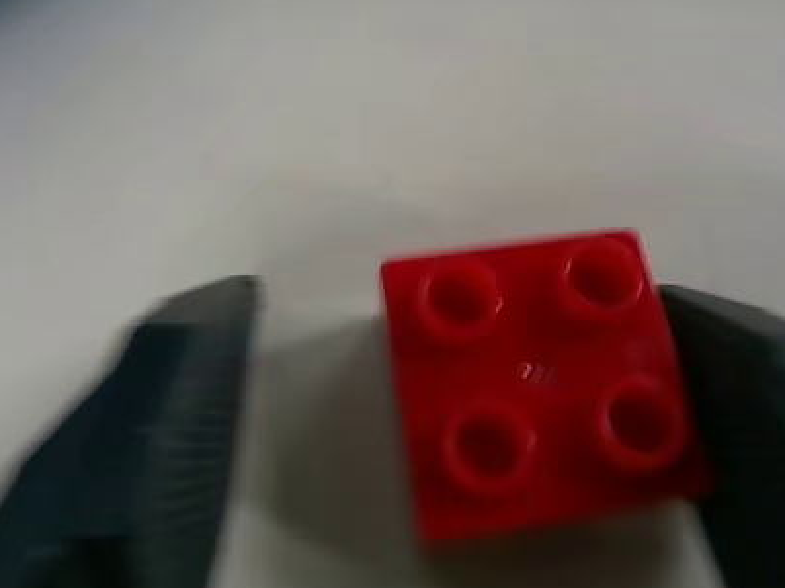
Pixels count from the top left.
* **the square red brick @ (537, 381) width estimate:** 0.032 meters.
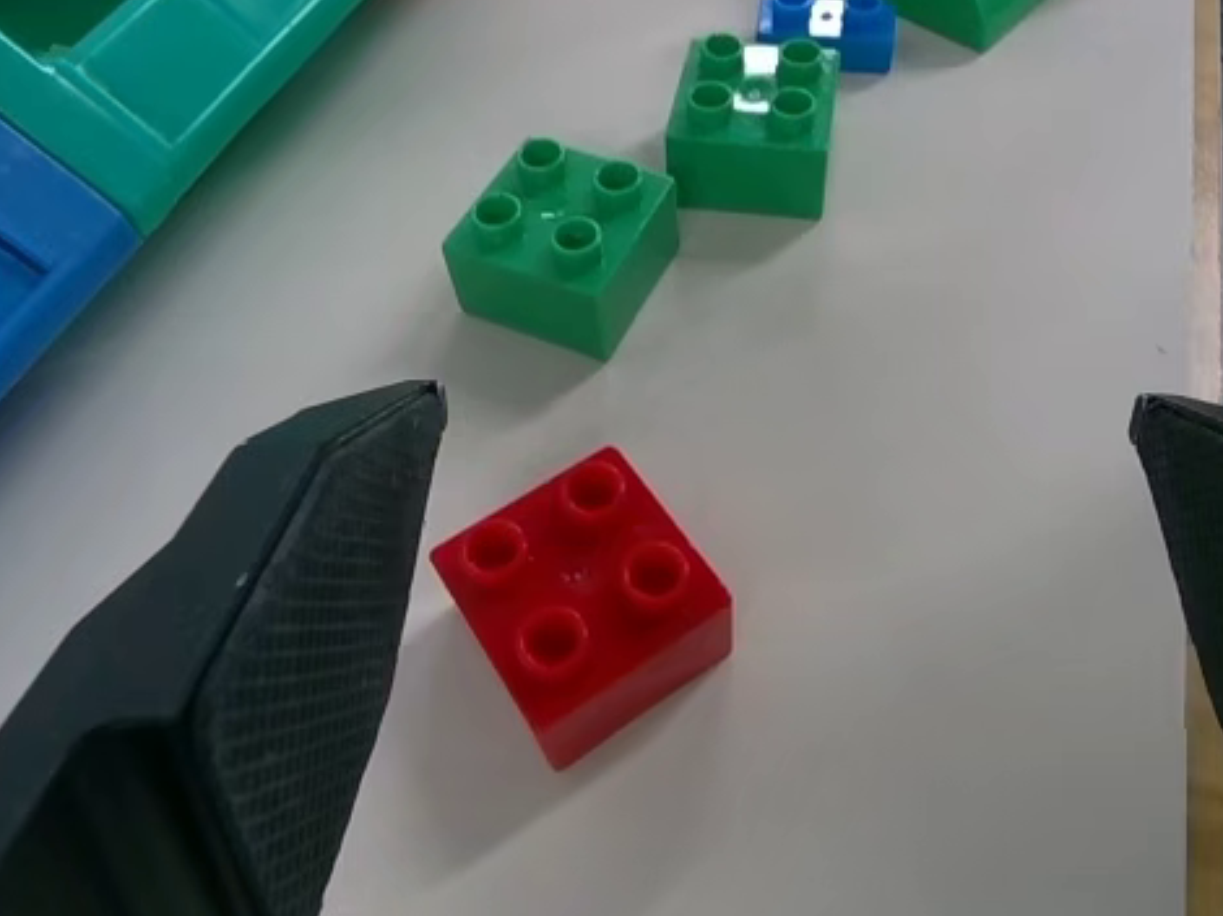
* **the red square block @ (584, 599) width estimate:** 0.031 meters.
